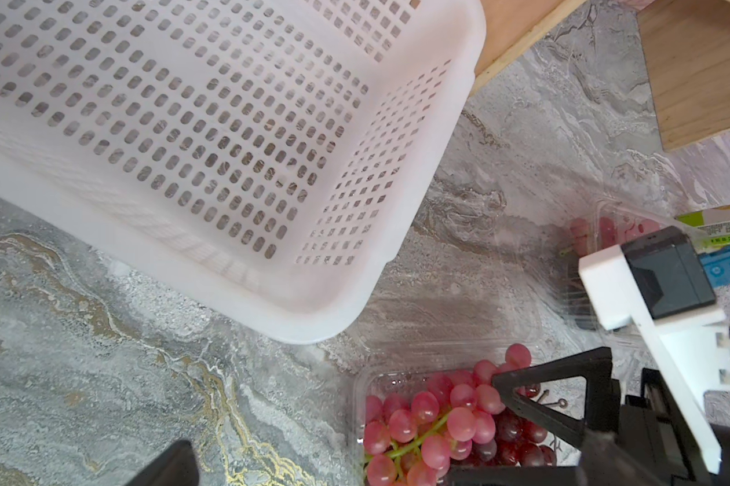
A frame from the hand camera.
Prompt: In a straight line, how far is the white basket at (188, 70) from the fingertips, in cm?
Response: 29cm.

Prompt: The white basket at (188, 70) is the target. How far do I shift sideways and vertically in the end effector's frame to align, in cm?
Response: 15cm left, then 6cm up.

